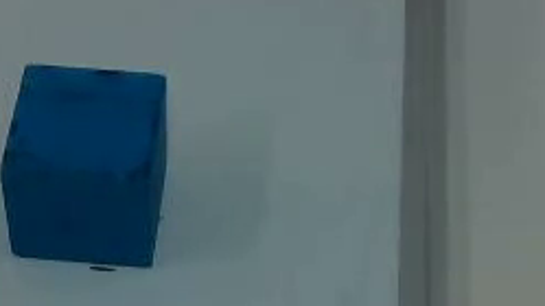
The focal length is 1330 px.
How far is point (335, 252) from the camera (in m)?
0.47
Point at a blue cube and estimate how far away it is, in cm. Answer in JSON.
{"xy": [86, 149], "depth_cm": 43.1}
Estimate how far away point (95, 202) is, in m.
0.44
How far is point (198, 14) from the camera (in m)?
0.55
